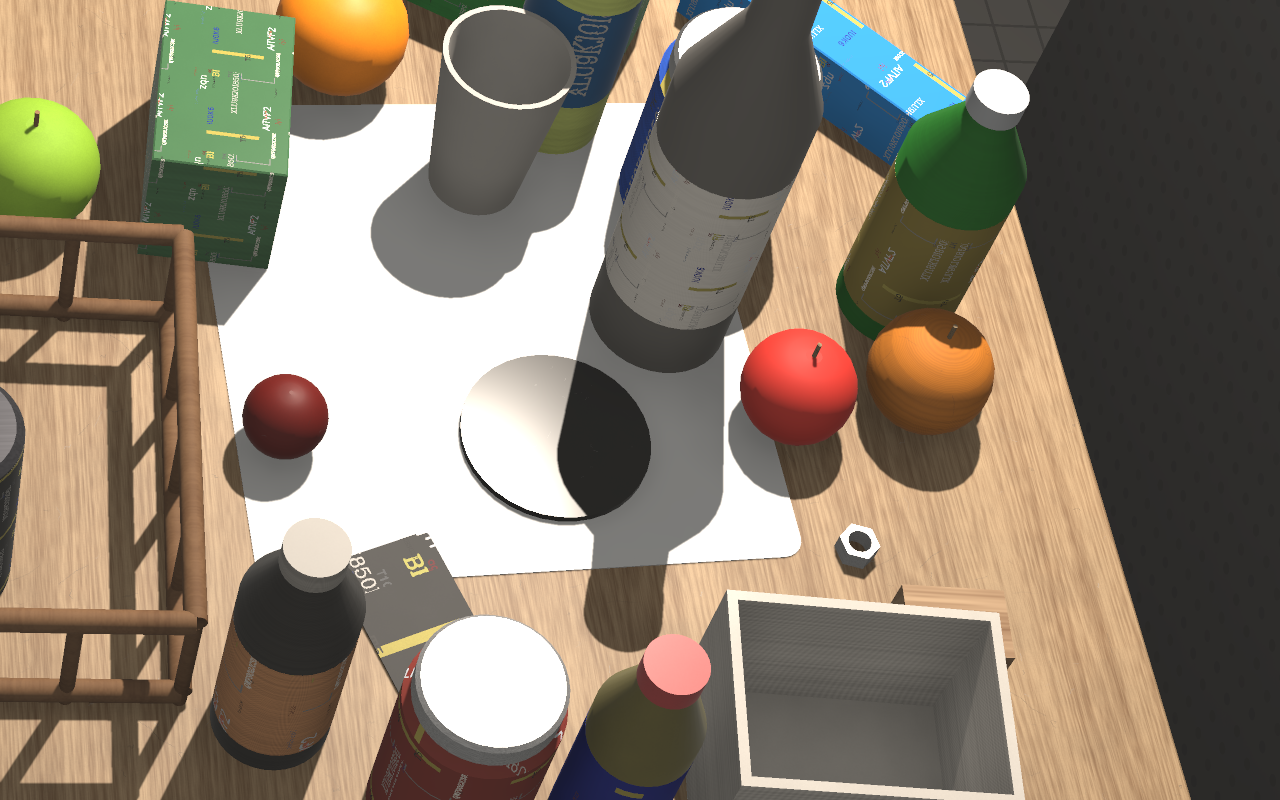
The image puts the coaster at (555,438) at a depth of 1.45 m.
Along the camera's viewing axis, the point at (15,297) is 1.41 m out.
The estimated depth of the point at (654,673) from the camera is 1.20 m.
Measured from the camera, the bottle at (288,649) is 1.22 m away.
Seen from the camera, the bin at (854,703) lies at a depth of 1.40 m.
The depth of the jar at (474,716) is 1.21 m.
The estimated depth of the point at (931,230) from the camera is 1.47 m.
